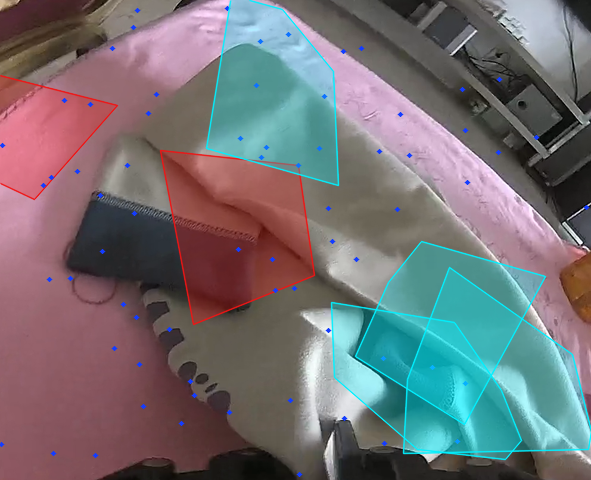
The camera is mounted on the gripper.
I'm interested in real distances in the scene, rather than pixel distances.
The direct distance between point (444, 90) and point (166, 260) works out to 2.354 m.
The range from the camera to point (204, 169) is 0.221 m.
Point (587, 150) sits 2.070 m from the camera.
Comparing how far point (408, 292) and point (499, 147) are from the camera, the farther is point (499, 147).
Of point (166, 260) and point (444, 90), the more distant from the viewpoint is point (444, 90).
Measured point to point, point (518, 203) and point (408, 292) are 0.449 m apart.
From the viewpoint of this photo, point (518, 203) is 0.580 m away.
